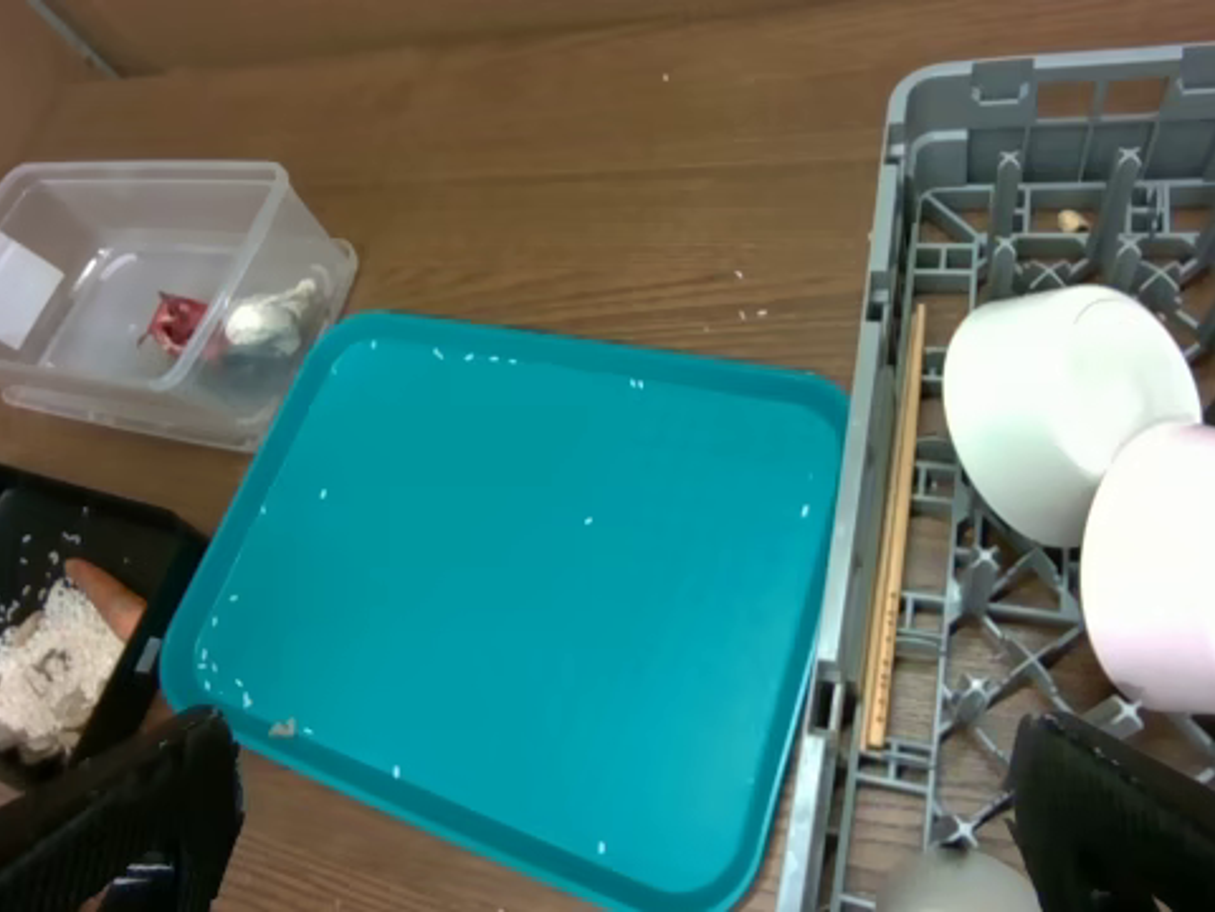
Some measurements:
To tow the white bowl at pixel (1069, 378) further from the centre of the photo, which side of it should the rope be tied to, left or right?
right

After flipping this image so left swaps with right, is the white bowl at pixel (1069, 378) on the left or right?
left

